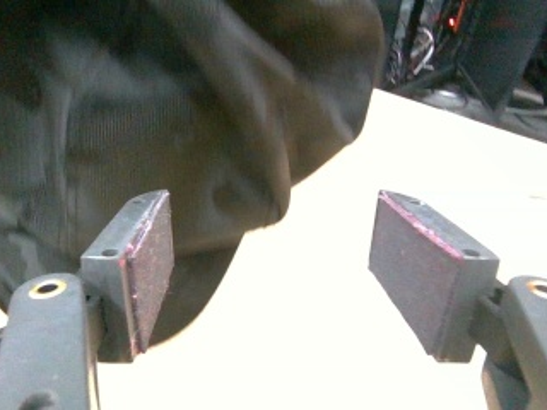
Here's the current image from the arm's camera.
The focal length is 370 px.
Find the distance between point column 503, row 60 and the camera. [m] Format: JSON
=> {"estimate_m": 1.471}
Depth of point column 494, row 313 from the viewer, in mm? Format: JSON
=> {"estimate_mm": 66}
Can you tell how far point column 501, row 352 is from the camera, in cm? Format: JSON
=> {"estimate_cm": 6.4}
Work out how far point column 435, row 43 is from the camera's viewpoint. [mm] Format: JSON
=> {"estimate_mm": 1769}
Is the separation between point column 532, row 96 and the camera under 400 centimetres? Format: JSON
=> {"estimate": true}
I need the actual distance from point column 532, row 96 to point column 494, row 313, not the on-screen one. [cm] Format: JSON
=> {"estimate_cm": 216.3}
